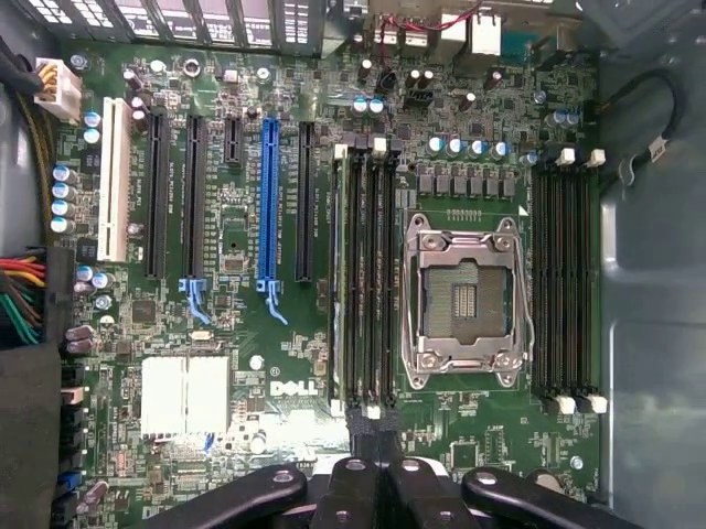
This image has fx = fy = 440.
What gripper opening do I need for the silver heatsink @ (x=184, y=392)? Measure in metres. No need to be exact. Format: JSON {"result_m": 0.04}
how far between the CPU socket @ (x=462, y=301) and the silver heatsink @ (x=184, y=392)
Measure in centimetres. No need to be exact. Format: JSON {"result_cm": 17}
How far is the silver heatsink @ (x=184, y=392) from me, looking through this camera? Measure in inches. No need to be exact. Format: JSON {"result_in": 9}
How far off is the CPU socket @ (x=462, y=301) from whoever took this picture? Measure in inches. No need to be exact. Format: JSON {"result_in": 10}
